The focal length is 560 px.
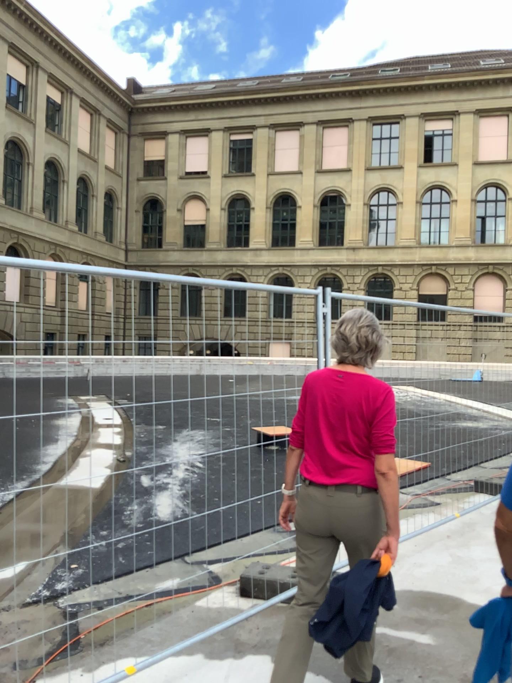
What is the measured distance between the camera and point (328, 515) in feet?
7.64

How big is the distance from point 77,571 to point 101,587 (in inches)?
8.4

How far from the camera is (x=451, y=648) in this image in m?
3.00

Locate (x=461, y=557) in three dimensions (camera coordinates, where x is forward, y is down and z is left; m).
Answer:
(4.19, 1.62, -1.52)

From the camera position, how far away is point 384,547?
2256 mm

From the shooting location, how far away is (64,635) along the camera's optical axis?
10.2 ft

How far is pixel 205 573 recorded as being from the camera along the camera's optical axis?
394 cm

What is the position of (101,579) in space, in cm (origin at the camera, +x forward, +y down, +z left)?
(386, 164, 107)

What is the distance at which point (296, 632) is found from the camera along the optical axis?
7.54ft

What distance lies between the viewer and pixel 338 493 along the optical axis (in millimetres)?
2322

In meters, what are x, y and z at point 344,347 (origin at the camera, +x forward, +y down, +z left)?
(2.38, 0.03, -0.37)

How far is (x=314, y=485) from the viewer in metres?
2.38

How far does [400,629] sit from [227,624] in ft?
3.27

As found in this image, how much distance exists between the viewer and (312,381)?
2445 mm
